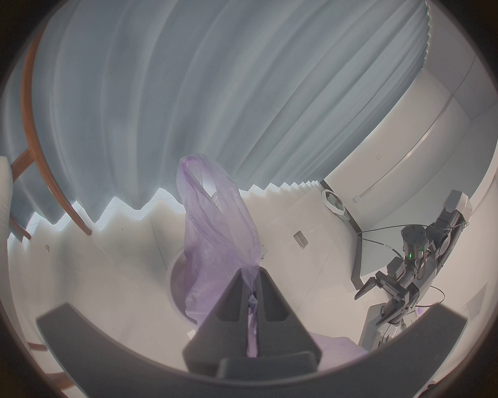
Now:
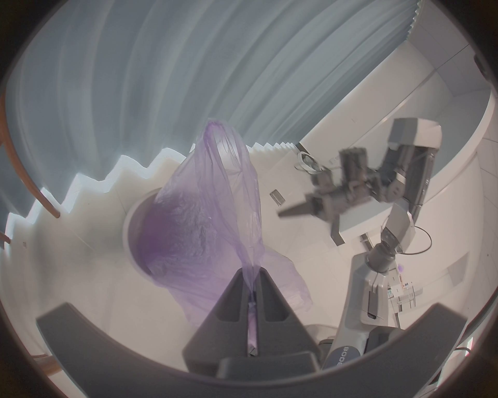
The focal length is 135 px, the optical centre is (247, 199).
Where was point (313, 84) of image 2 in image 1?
[340, 128]
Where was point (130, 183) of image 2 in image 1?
[164, 216]
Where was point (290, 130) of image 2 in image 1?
[317, 169]
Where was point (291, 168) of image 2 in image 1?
[316, 207]
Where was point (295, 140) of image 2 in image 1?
[320, 178]
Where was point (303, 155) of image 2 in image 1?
[327, 192]
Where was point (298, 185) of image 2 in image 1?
[320, 225]
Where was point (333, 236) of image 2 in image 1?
[353, 280]
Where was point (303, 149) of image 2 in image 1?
[327, 186]
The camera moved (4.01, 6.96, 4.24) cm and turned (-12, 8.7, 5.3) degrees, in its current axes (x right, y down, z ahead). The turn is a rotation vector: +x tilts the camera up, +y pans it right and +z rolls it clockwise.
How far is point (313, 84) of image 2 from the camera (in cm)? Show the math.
Same point in image 1: (340, 128)
Lens distortion: too large to triangulate
Depth ≈ 71.2 cm
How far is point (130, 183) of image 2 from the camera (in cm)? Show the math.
Same point in image 1: (164, 216)
Lens distortion: too large to triangulate
Depth ≈ 43.9 cm
